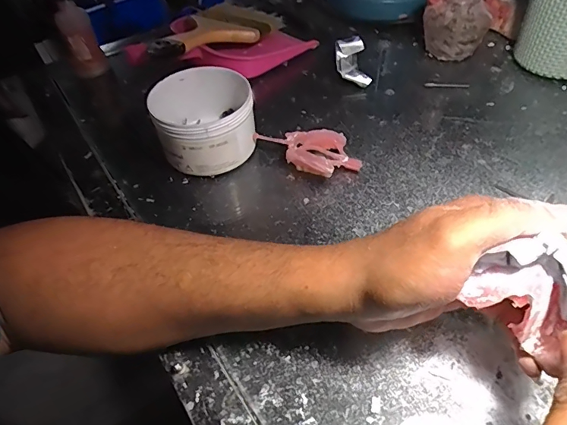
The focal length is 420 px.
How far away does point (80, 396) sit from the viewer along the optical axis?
1.01 m

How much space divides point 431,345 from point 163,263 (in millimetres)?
180

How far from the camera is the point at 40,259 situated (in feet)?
0.82

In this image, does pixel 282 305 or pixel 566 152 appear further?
pixel 566 152

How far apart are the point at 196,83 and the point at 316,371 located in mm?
286

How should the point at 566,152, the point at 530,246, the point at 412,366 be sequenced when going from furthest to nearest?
the point at 566,152 → the point at 412,366 → the point at 530,246

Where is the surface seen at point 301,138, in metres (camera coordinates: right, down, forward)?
(0.017, -0.070, 0.401)

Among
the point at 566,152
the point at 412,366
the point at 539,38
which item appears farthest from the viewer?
the point at 539,38

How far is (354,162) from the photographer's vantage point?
38.7 cm

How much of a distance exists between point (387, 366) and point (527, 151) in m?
0.26

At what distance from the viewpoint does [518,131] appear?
414mm

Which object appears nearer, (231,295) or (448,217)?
(448,217)

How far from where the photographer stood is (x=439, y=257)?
7.85 inches

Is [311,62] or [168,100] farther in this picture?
[311,62]

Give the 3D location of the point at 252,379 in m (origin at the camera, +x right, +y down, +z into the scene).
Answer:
(-0.020, 0.107, 0.271)

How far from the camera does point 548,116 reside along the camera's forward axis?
1.406 feet

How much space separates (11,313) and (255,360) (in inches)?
5.99

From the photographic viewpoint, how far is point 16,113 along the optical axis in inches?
70.98

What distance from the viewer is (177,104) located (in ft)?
1.33

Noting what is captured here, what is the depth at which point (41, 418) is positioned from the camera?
3.227 ft

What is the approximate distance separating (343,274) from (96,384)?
1.02m

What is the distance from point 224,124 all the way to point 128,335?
7.15 inches

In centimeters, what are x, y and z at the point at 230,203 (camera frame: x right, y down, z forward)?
(-4.6, -0.8, 36.9)
